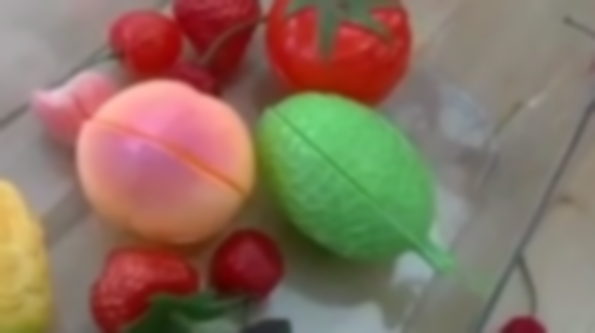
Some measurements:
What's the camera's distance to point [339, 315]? 27.1 cm
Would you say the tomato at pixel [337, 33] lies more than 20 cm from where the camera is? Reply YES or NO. YES
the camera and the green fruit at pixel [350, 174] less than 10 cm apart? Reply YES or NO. NO
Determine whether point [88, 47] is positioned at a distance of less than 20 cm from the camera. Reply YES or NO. NO
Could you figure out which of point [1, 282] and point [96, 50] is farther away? point [96, 50]
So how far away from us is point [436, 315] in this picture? 27.7 cm
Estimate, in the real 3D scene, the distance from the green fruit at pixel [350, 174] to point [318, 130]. 1.9 cm
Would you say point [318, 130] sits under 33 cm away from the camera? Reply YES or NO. YES
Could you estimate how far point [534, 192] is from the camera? 31.2 cm
